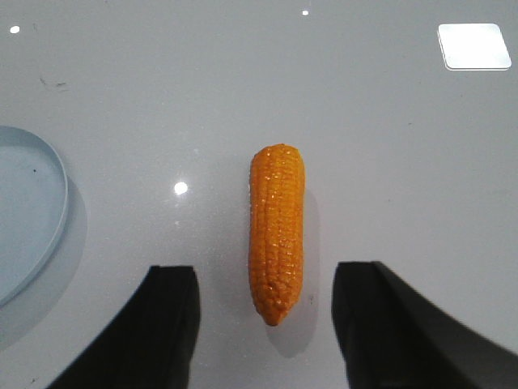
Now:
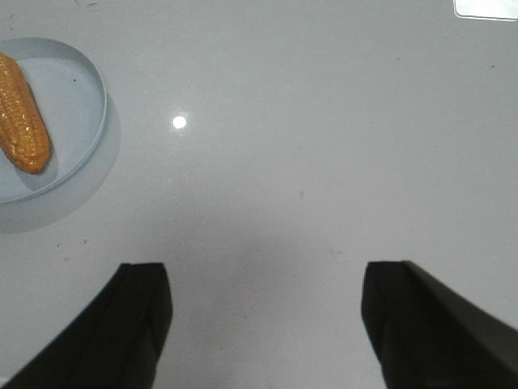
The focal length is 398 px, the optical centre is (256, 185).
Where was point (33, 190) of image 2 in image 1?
out of view
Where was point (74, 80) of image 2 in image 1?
[35, 170]
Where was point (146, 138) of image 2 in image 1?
[115, 234]
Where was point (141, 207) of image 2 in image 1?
hidden
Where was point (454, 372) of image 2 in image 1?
on the gripper
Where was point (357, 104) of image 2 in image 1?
[367, 176]
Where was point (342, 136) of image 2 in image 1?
[354, 217]
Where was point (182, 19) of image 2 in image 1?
[160, 94]
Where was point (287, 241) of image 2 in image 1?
[296, 365]
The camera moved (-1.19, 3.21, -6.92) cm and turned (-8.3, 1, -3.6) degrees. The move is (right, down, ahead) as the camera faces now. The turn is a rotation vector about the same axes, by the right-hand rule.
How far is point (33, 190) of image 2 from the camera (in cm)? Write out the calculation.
In image 1: out of view, so can't triangulate
Depth ≈ 37.7 cm
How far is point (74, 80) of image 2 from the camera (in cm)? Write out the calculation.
In image 1: (35, 170)
Lens distortion: small
Corrected for the turn = (35, 170) rotated by (8.3, -1, 3.6) degrees = (25, 97)
Shift in x = 25 − 74 = -49 px
Pixels from centre = 25 − 256 = -231 px
Depth = (focal length × move right − pixels from centre × move ahead) ÷ shift = (398 × (-1.19) − (-231) × (-6.92)) ÷ (-49) = (-473.62 − 1598.52) ÷ (-49) = -2072.14 ÷ (-49) = 42.3 cm
